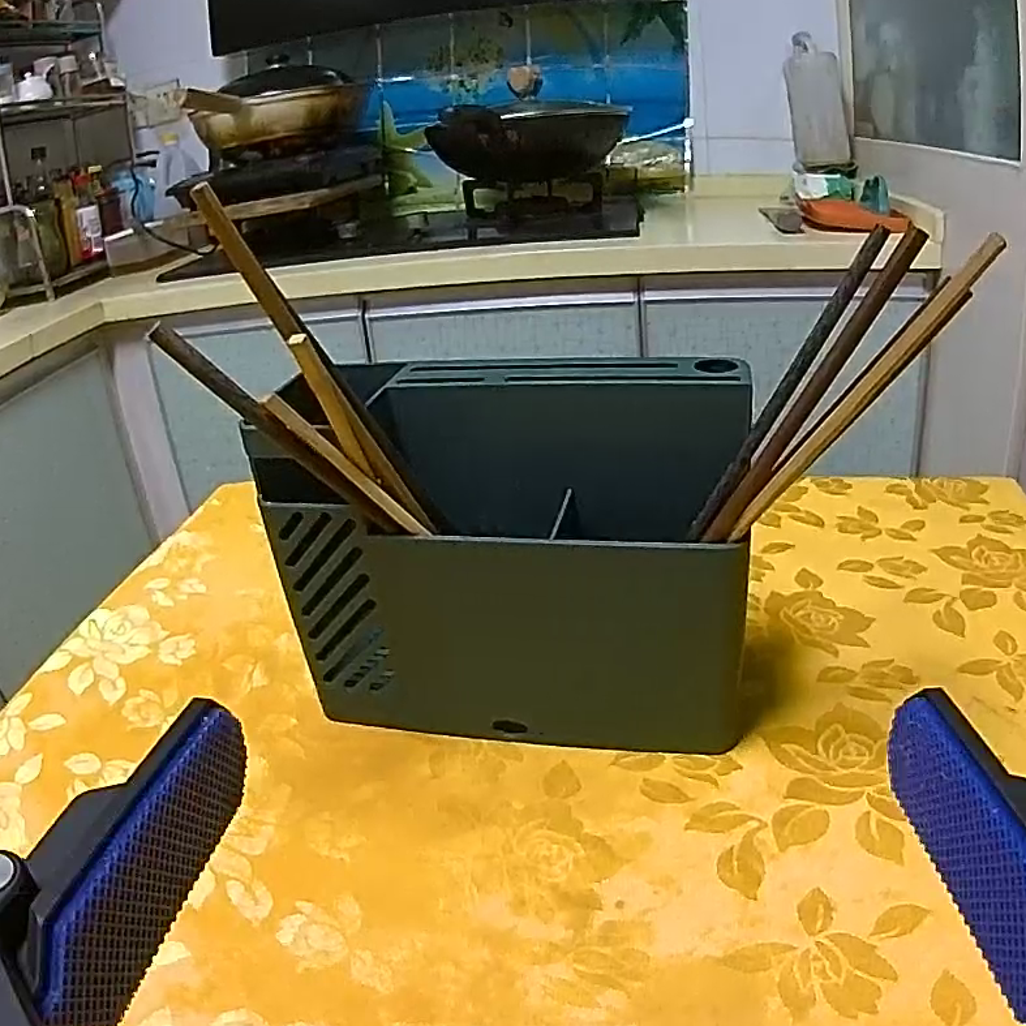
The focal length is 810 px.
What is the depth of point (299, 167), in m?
1.093
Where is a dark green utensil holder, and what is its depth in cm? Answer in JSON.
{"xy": [562, 613], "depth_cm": 32.7}
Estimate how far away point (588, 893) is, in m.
0.287
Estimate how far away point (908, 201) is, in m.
1.005
